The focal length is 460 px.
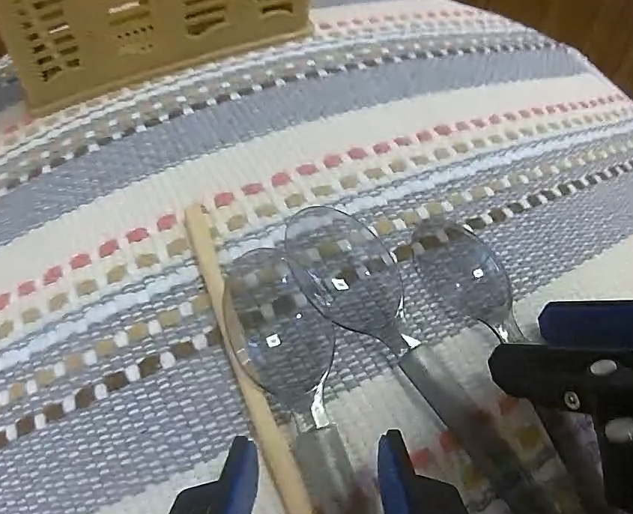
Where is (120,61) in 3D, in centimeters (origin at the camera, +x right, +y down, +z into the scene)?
(-10.8, -11.3, 22.6)

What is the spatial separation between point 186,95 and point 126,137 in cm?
4.1

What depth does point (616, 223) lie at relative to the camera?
20.1 cm

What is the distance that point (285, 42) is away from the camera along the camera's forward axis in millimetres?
267

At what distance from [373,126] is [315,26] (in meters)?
0.114

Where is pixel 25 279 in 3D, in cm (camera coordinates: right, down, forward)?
(-11.9, 0.4, 16.2)

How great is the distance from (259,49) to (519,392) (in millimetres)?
236

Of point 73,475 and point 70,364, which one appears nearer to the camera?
point 73,475

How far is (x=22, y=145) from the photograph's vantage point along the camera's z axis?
0.687 ft

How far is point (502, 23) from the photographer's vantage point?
323 mm

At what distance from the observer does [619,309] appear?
0.415ft

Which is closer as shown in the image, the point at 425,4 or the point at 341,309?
the point at 341,309

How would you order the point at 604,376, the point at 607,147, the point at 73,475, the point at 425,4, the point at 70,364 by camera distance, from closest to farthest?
the point at 604,376
the point at 73,475
the point at 70,364
the point at 607,147
the point at 425,4

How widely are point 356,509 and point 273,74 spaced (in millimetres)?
219

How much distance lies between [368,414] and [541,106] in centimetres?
22.3

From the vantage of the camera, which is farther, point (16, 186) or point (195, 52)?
point (195, 52)

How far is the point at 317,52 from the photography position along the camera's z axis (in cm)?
26.2

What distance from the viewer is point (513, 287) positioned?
0.563 ft

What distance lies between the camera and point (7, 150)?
0.208 metres

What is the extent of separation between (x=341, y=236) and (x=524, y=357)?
0.275 ft

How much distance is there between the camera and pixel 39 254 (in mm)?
169

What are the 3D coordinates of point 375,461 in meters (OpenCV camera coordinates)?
(0.018, 0.062, 0.130)

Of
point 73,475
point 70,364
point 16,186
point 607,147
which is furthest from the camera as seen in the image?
point 607,147
